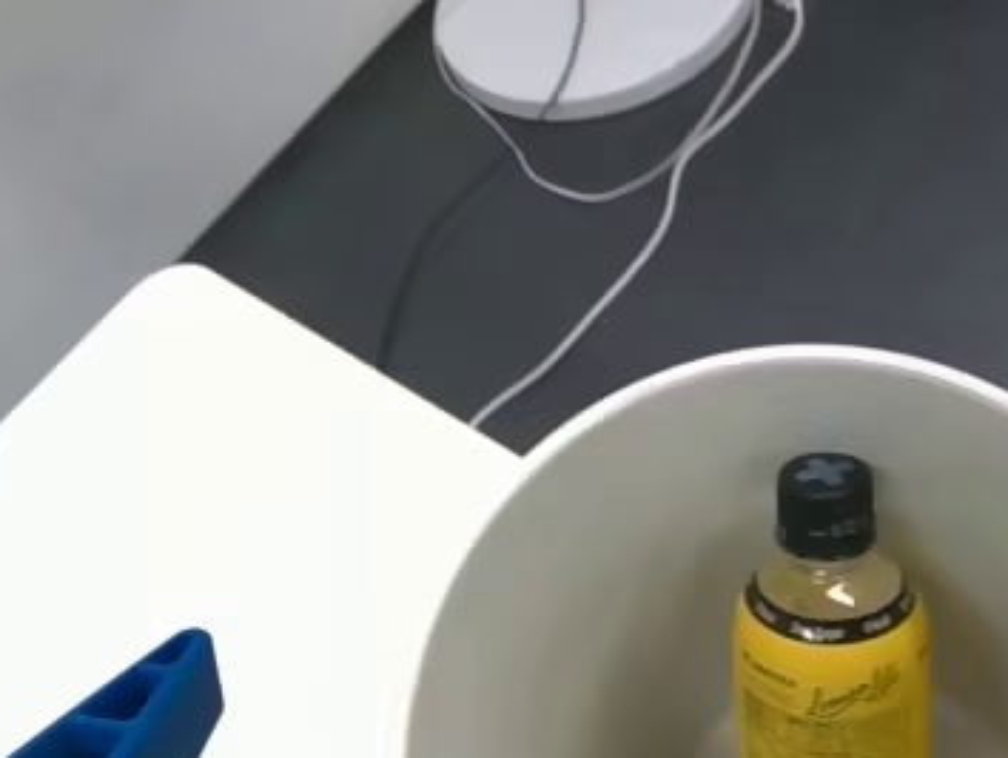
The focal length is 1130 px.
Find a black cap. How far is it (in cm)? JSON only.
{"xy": [818, 505], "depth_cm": 33.7}
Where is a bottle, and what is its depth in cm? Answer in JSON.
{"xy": [832, 665], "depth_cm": 33.6}
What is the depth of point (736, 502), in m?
0.383
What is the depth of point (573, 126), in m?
1.738
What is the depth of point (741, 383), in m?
0.334
